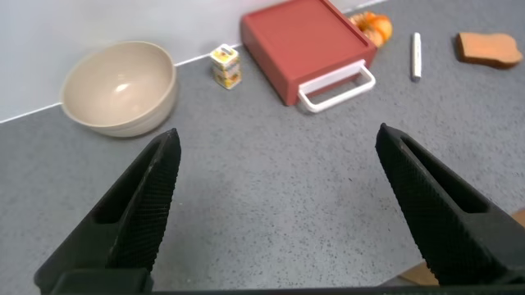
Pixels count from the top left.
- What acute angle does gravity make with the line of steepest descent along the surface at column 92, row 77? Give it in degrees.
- 30°.
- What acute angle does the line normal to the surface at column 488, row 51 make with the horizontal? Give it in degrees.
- 88°.
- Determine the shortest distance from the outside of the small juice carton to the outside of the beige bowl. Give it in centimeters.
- 7cm.
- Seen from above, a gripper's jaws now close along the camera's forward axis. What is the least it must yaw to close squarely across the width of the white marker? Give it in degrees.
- 75°.
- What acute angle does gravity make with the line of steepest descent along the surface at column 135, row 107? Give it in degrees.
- 84°.
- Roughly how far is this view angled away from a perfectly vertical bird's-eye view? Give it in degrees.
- 29°.
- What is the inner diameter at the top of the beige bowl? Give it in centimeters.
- 19cm.
